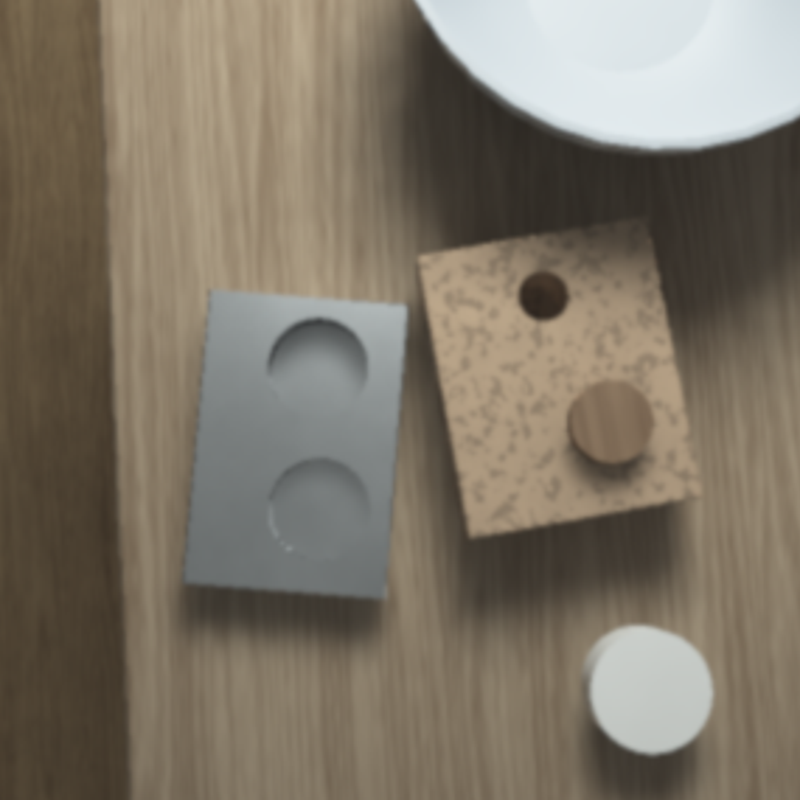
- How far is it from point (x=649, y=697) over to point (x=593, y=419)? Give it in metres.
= 0.100
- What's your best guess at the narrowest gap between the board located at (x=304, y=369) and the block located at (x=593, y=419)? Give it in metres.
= 0.005
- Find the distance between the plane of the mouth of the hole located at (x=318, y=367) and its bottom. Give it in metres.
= 0.011
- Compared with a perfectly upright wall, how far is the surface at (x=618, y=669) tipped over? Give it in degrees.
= 89
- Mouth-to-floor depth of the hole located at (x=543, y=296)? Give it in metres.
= 0.026
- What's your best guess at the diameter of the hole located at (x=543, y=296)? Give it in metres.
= 0.018
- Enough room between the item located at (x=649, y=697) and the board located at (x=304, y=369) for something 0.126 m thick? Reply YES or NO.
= NO
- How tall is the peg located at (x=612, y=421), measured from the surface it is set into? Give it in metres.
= 0.008
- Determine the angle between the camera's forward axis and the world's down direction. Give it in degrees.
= 7
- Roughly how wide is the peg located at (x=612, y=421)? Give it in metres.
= 0.028
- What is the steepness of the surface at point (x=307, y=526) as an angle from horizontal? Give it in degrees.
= 0
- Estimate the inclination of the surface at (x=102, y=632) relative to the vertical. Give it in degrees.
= 90
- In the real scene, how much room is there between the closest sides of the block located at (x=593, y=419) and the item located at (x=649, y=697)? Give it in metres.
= 0.042
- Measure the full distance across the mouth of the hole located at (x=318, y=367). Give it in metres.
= 0.037
